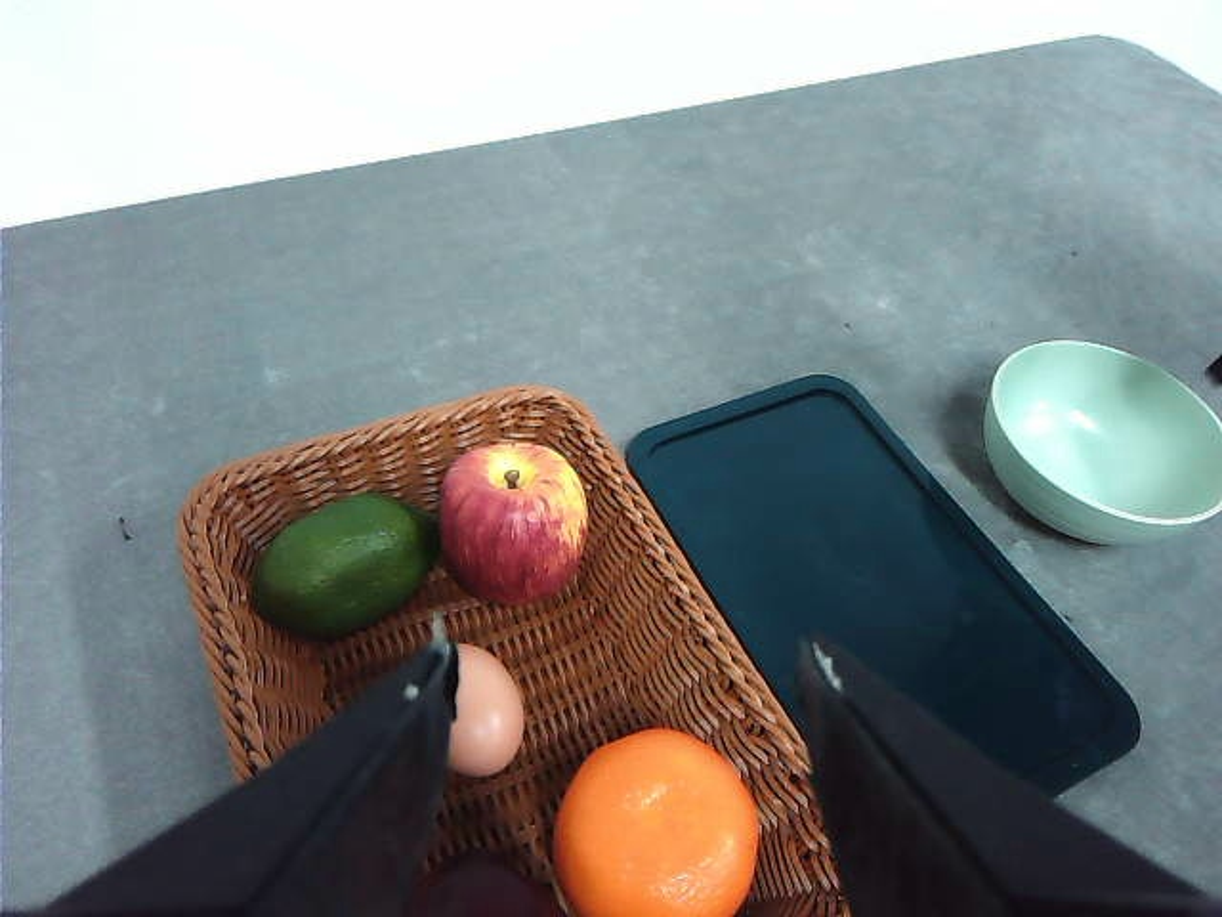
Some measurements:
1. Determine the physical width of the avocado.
5.7 cm
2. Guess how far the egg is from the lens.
36.0 cm
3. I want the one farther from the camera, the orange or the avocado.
the avocado
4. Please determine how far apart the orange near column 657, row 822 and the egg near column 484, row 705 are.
8.8 cm
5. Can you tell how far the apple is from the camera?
38.5 cm
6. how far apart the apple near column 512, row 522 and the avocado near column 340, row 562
7.7 cm
